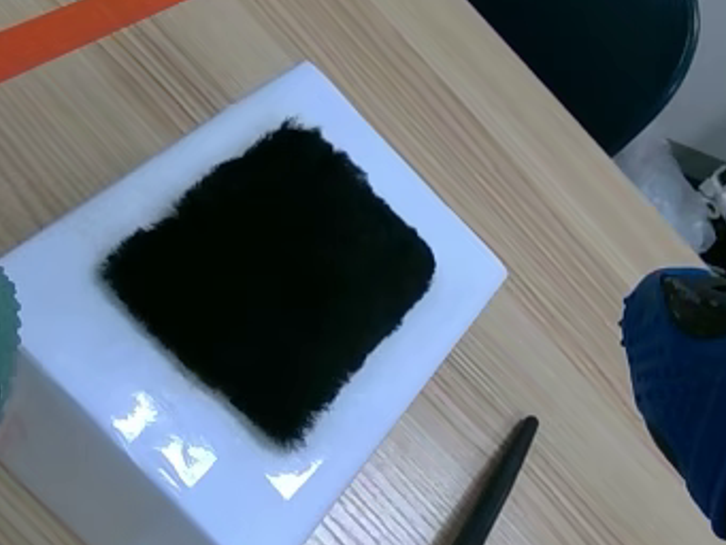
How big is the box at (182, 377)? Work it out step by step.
Actual span ≈ 16.7 cm
Endpoints: (46, 507), (406, 165)
Span in the image = √((406 − 46)² + (507 − 165)²) = 497 px
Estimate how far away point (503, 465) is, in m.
0.367
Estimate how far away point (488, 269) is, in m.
0.310
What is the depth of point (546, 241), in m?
0.452
